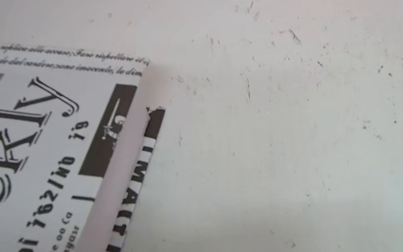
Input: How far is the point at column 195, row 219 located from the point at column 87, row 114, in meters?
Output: 0.067 meters
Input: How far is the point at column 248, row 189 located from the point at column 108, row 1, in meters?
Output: 0.184 meters
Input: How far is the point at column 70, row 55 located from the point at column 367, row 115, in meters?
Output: 0.166 meters
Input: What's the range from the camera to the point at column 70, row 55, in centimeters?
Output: 18.2 centimeters
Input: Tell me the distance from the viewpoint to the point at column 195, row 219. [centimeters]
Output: 17.3 centimeters
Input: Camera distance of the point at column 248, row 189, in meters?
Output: 0.178 meters
